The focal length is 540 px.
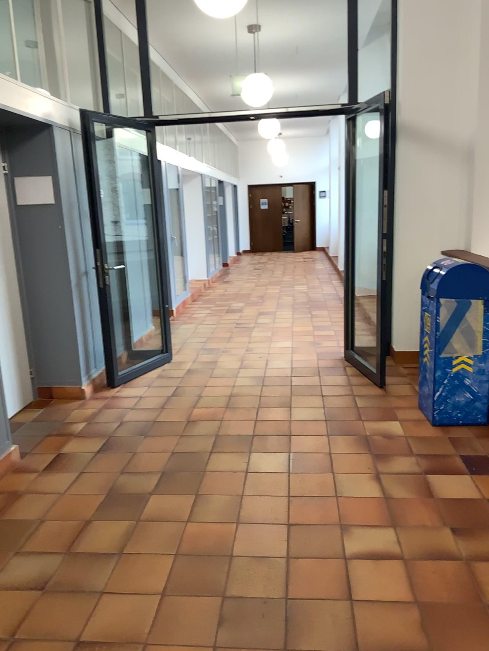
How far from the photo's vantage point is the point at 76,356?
4.42m

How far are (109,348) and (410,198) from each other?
9.92 ft

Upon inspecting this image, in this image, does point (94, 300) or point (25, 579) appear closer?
point (25, 579)

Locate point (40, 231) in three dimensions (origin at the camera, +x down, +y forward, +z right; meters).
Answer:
(-0.68, 4.20, -1.57)

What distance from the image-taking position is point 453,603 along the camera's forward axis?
2049mm

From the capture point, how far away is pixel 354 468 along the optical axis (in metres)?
3.10

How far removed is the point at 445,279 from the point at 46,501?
105 inches

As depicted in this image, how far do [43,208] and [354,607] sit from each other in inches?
137

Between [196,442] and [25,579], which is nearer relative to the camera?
[25,579]

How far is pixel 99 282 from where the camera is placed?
459cm

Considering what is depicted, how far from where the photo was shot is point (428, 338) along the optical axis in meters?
3.57

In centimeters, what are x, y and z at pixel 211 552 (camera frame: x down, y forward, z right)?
(104, 240, -14)

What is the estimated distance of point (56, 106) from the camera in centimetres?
402

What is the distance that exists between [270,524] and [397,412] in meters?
1.64

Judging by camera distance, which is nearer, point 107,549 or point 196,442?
point 107,549

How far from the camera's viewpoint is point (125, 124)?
4691 mm

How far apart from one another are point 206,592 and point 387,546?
0.82 meters

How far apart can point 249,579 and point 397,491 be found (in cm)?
101

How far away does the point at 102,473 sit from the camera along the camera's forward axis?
3.15 meters

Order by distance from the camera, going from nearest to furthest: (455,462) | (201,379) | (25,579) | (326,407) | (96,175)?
1. (25,579)
2. (455,462)
3. (326,407)
4. (96,175)
5. (201,379)

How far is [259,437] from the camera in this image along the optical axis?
3.57m

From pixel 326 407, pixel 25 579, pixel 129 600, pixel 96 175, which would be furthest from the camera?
pixel 96 175

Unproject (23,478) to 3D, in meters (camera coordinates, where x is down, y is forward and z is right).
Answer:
(0.92, 3.11, -1.27)
